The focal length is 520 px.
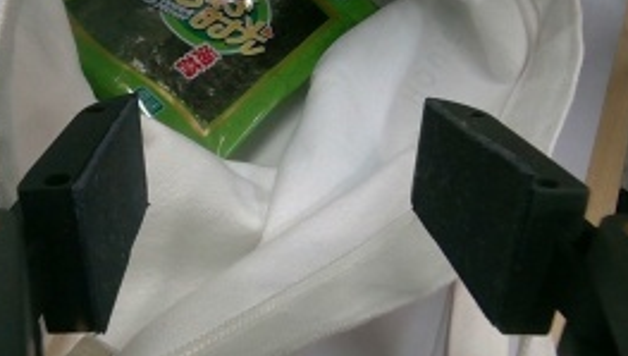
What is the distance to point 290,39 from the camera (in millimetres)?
229

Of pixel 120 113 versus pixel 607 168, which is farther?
pixel 607 168

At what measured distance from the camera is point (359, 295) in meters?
0.151

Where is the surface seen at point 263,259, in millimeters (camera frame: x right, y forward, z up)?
(-15, 151, -23)

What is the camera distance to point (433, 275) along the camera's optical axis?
0.509 ft

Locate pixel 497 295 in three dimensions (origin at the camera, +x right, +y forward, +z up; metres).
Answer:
(0.029, 0.089, -0.019)

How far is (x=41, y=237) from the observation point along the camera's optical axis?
72 millimetres

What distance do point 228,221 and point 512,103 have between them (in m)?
0.134

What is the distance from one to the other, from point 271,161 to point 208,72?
4.4 cm

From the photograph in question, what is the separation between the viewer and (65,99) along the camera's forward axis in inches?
5.41

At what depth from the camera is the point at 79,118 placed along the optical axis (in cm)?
9.3

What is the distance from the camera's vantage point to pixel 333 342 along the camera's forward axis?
0.678 ft

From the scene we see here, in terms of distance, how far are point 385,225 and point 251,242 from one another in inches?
1.59

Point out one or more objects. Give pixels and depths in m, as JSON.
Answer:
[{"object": "packet", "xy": [204, 29], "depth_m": 0.218}]

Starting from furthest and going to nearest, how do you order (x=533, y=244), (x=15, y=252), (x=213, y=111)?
(x=213, y=111)
(x=533, y=244)
(x=15, y=252)

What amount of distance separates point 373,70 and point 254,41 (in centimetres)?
5.3

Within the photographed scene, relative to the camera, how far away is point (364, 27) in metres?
0.229

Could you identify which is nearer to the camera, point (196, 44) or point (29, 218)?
point (29, 218)
